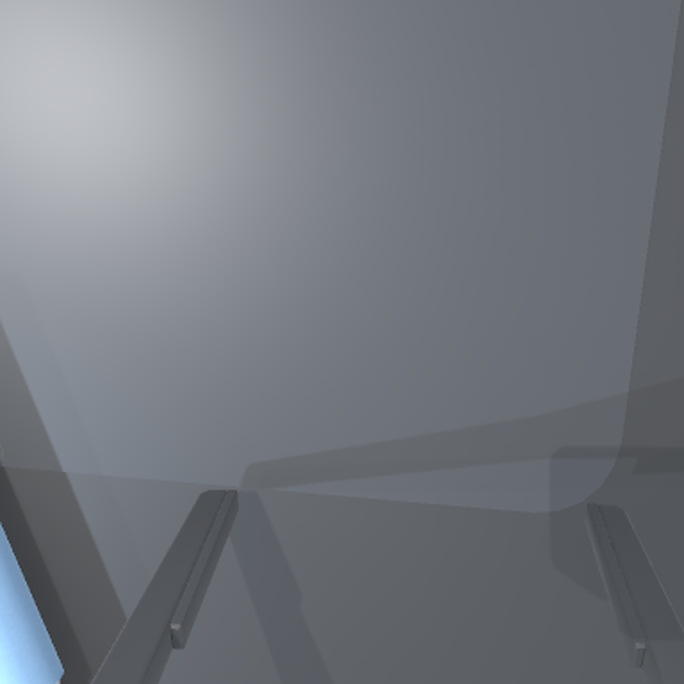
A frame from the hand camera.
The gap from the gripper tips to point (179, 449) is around forty-five millimetres.
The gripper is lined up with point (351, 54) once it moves twelve millimetres left and seventy-five millimetres up.
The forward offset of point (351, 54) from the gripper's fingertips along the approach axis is thirty-four millimetres.
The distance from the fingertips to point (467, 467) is fifteen millimetres.
